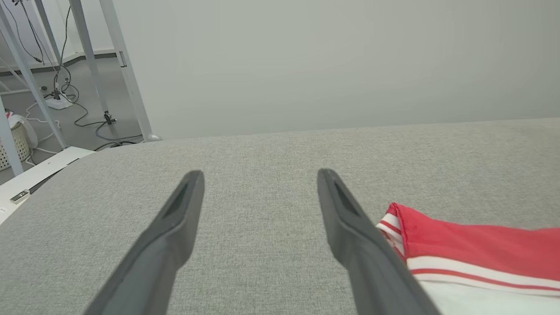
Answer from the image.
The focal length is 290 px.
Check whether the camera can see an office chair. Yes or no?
no

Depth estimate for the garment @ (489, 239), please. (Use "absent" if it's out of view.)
231 mm

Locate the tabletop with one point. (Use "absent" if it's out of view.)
(250, 286)

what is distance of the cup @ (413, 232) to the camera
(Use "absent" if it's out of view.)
absent

